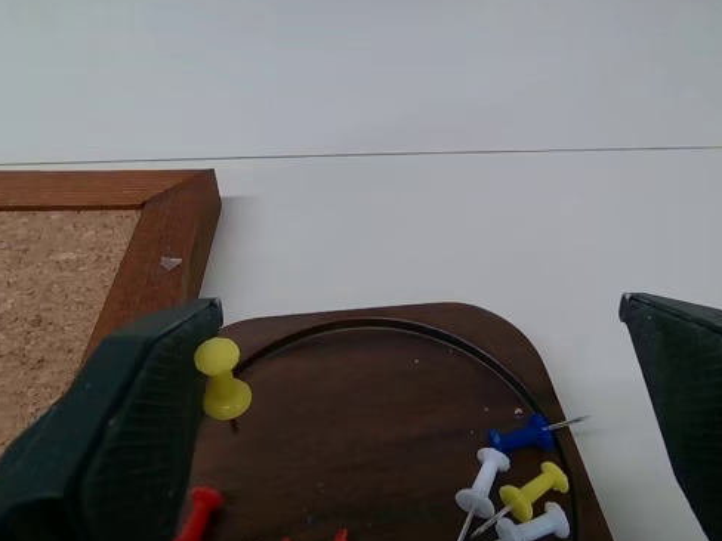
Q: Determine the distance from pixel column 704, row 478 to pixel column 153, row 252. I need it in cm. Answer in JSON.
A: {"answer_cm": 13.9}
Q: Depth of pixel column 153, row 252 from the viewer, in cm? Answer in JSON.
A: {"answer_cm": 16.3}
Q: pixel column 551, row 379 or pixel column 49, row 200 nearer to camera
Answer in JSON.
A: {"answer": "pixel column 551, row 379"}
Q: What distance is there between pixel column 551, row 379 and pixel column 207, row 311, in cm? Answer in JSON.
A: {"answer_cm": 8.4}
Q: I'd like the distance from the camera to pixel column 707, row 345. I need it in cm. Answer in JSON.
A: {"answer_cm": 7.7}
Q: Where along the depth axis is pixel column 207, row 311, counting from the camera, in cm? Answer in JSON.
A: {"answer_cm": 9.7}
